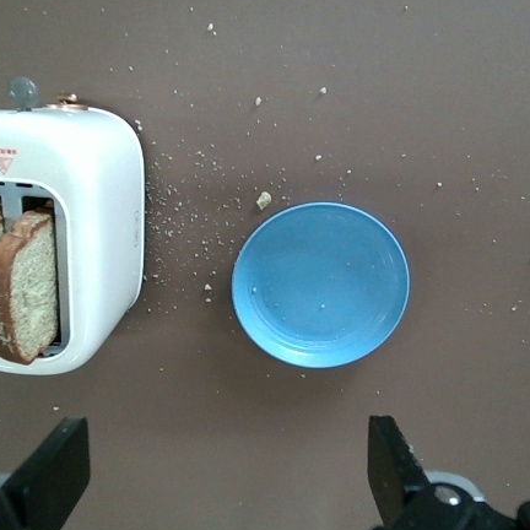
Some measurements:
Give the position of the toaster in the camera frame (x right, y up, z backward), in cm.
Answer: (-14.3, 6.9, -35.4)
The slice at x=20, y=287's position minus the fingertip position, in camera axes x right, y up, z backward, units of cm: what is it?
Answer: (-15.9, 3.3, -16.9)
